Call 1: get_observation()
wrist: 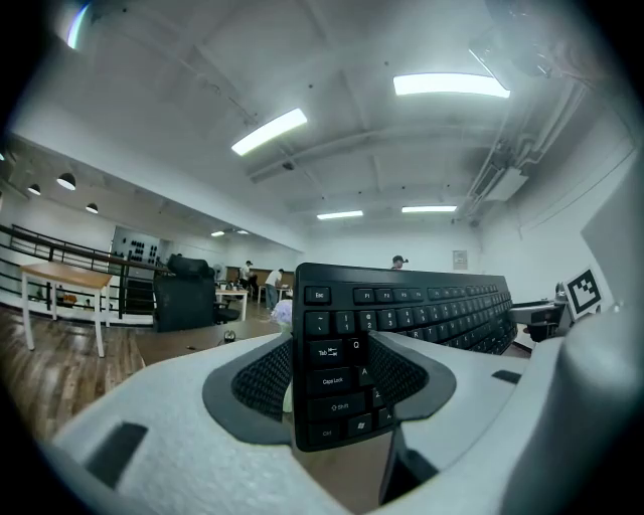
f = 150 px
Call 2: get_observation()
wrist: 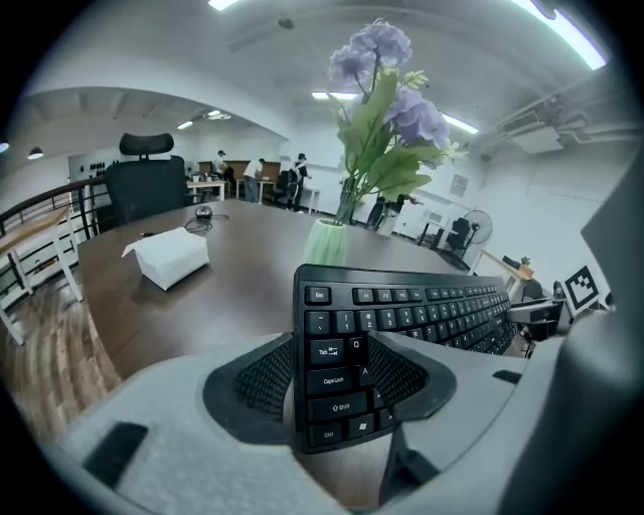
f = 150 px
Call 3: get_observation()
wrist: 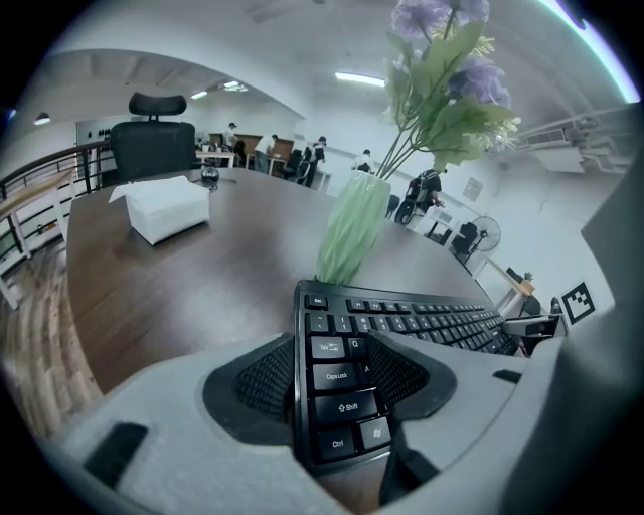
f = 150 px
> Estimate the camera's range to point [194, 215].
0.17 metres.
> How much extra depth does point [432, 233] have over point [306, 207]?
3.08 metres.
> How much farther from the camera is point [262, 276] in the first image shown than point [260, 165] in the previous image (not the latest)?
2.29 metres.
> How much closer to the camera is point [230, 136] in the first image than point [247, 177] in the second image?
1.67 metres.
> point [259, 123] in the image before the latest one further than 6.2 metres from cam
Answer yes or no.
No.
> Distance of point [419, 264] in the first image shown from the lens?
3.92 metres.
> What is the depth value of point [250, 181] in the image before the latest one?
3.85 metres.
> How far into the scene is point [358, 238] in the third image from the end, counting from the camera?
4.78 metres.
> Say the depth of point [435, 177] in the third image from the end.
2.60 metres.
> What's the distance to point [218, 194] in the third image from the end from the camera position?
2.60 metres.
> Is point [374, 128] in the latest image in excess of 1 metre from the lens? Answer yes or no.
Yes.
